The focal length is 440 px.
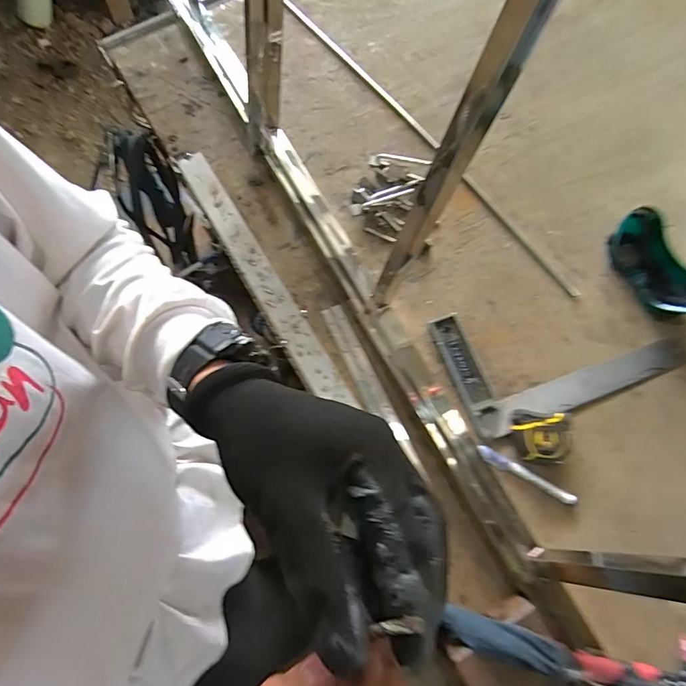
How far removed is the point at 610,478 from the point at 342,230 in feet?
1.743

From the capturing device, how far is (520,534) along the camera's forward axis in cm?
55.5

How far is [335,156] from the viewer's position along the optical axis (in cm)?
77.3

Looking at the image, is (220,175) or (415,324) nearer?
(415,324)

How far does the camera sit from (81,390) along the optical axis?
0.274 meters

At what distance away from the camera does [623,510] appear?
0.600 meters

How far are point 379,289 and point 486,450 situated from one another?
0.929 feet

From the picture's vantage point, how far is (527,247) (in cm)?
71.3

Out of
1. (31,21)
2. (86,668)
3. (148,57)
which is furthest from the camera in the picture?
(31,21)

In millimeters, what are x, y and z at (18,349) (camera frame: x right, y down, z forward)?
(-170, 2, 229)

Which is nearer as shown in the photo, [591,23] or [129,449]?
[129,449]

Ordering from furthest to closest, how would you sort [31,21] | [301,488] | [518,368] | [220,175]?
[31,21] > [220,175] > [518,368] > [301,488]

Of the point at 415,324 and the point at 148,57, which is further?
the point at 148,57

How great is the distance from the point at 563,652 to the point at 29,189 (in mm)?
632

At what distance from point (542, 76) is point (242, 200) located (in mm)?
658

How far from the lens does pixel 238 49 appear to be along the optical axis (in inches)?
32.26

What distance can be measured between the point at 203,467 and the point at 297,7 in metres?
0.922

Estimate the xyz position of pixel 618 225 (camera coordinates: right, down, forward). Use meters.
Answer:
(0.443, -0.191, 0.690)

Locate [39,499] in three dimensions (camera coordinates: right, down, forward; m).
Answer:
(-0.169, 0.086, 0.249)

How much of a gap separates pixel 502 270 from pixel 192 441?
53.1 centimetres

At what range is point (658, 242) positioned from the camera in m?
0.688

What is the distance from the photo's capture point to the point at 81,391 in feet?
0.898

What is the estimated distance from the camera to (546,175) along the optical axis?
29.95 inches
